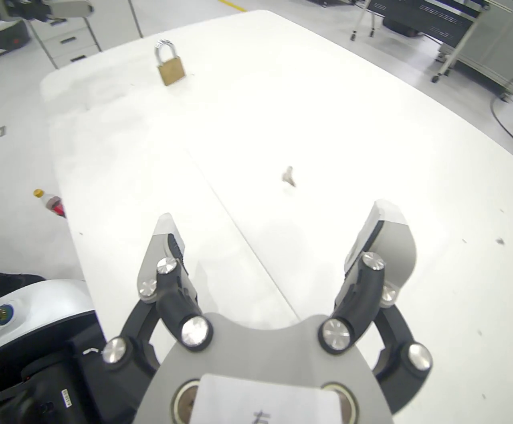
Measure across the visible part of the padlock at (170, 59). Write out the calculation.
Physical size ≈ 3.8 cm
Edge pixels: (158, 64), (179, 57)
Apparent size = √((179 - 158)² + (64 - 57)²) = 22 px
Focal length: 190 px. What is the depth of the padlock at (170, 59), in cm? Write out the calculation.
Depth = focal length · physical size / apparent size = 190 · 3.8 / 22 = 32.8 cm
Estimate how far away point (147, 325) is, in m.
0.076
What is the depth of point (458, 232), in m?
0.213
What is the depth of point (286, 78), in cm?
34.8
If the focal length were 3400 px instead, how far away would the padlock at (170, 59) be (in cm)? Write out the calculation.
Depth = focal length · physical size / apparent size = 3400 · 3.8 / 22 = 587.3 cm
